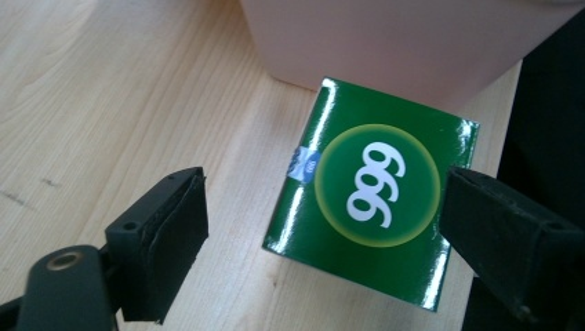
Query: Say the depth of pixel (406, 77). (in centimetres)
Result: 22.0 cm
